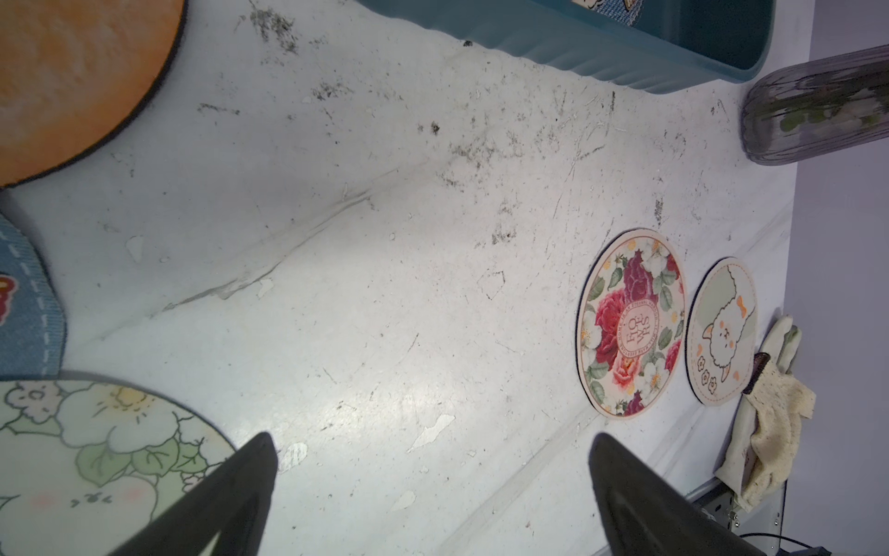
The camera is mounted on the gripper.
Operator: Is the rose-print coaster at (x=631, y=317) leftward or rightward of the gripper?
Robot: Right
Operator: Distance from the jaw tips to the rose-print coaster at (x=631, y=317) along the approach axis?
Robot: 19.6 centimetres
